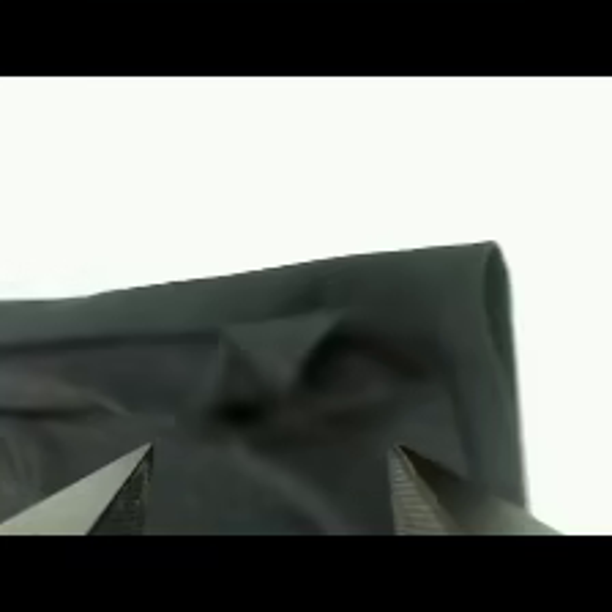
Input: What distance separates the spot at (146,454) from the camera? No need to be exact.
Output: Around 19 cm.
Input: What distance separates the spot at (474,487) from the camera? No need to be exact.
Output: Around 16 cm.
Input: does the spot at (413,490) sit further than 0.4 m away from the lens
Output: No.
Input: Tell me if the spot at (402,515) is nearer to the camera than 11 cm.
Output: No.
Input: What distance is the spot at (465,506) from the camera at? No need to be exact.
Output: Around 15 cm.
